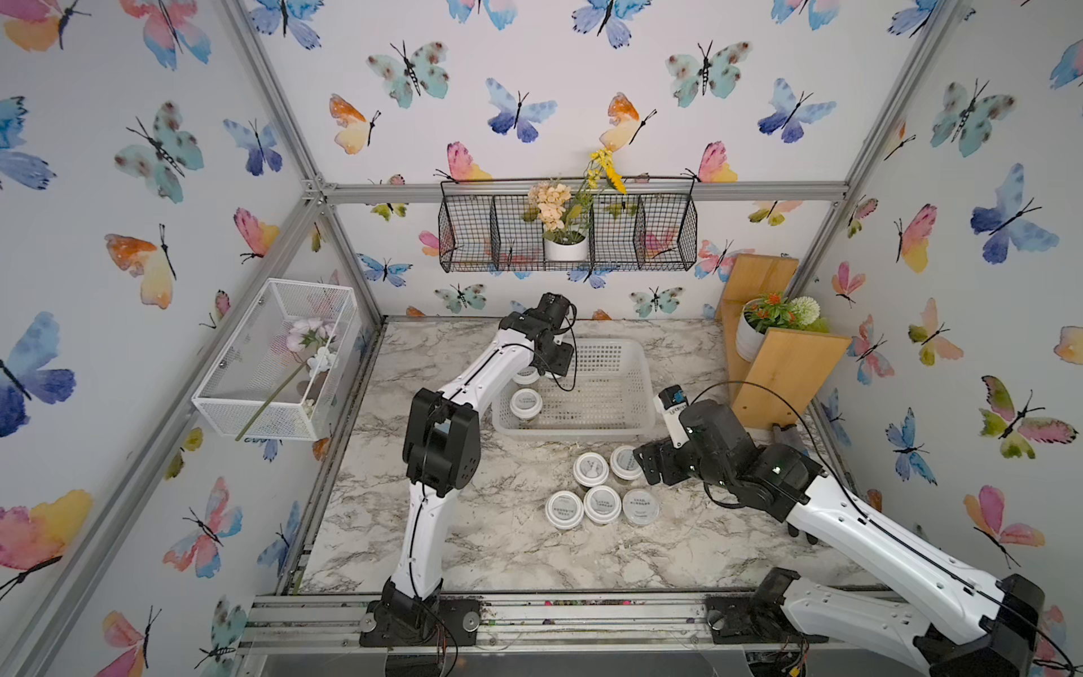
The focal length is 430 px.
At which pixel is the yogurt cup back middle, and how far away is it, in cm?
(589, 469), 87.1 cm
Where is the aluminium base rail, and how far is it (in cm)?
(481, 623), 75.2 cm
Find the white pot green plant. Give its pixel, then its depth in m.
(757, 315), 0.943 m
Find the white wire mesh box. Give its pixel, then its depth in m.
(290, 359), 0.750 m
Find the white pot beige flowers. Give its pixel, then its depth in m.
(564, 212), 0.841 m
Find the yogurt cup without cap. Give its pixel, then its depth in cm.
(640, 506), 83.8 cm
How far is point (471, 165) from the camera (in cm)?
93.7
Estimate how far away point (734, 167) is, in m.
0.944
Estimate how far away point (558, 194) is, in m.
0.824
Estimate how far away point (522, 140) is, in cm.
89.6
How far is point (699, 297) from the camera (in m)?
1.184
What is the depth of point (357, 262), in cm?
111.5
